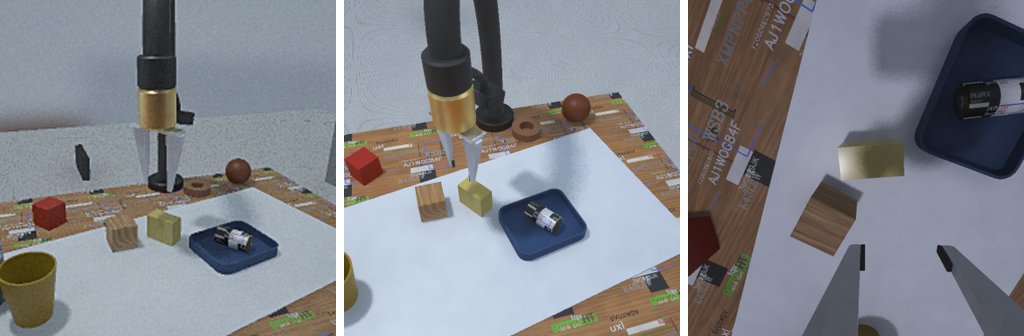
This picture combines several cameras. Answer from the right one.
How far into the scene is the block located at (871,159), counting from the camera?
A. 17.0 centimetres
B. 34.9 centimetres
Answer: A. 17.0 centimetres
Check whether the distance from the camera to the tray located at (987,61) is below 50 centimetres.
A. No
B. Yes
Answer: B. Yes
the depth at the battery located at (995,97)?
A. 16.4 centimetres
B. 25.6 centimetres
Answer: A. 16.4 centimetres
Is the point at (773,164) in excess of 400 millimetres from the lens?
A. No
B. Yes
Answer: A. No
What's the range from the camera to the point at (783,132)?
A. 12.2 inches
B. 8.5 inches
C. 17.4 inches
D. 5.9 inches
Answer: B. 8.5 inches
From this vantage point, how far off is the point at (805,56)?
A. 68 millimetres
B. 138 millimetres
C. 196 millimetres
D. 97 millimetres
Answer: C. 196 millimetres
